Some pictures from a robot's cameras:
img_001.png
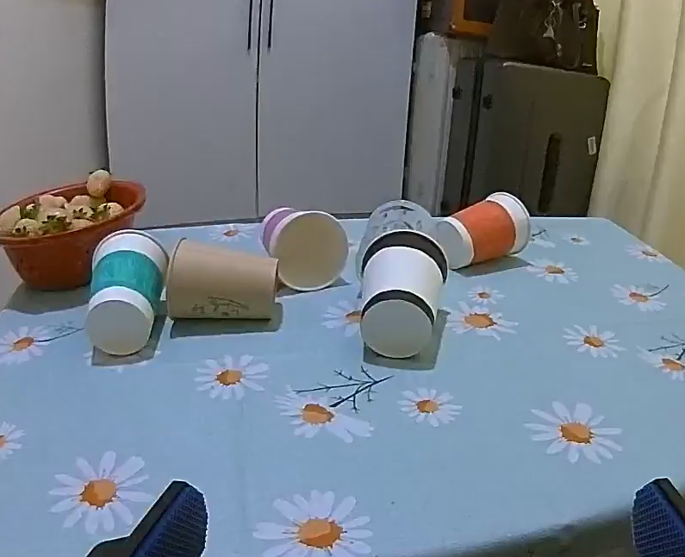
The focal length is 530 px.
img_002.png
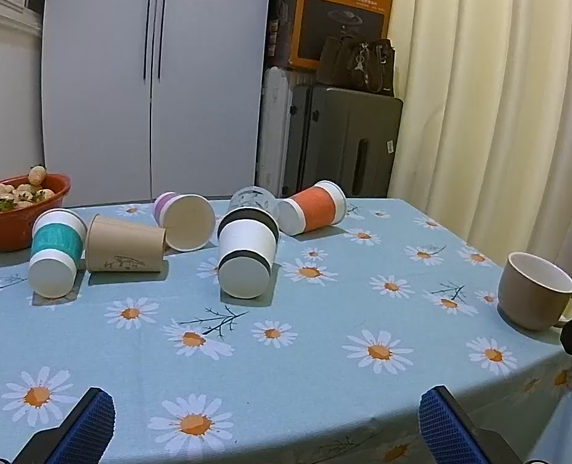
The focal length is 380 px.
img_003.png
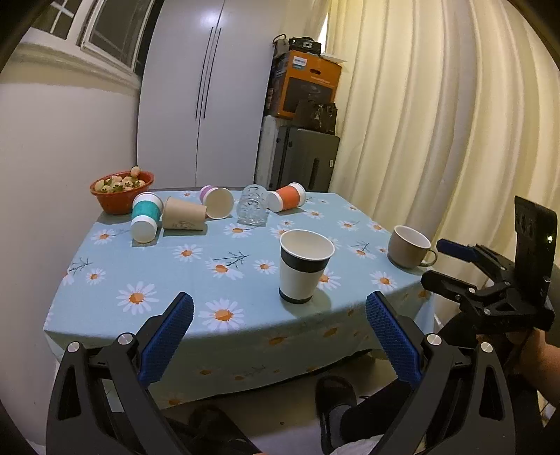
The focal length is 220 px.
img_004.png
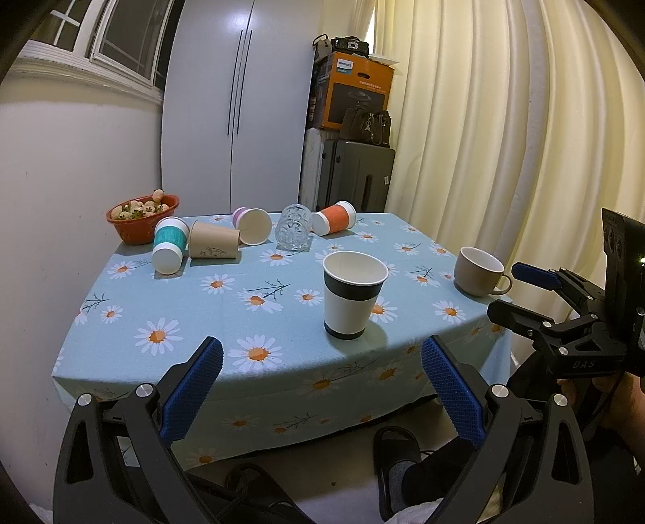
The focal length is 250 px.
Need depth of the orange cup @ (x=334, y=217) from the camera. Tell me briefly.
Maybe 553 millimetres.
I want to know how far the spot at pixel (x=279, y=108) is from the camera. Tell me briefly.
I'd say 1416 millimetres.
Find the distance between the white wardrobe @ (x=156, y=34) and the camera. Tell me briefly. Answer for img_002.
Approximately 1444 millimetres.
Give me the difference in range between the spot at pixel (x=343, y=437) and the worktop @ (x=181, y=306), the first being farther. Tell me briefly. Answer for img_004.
240 millimetres behind.
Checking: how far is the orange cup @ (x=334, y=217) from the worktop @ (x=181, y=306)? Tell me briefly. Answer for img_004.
Roughly 372 millimetres.
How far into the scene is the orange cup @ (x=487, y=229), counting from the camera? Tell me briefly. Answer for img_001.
Depth: 537 millimetres.
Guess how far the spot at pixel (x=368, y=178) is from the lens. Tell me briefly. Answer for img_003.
Depth: 1238 millimetres.
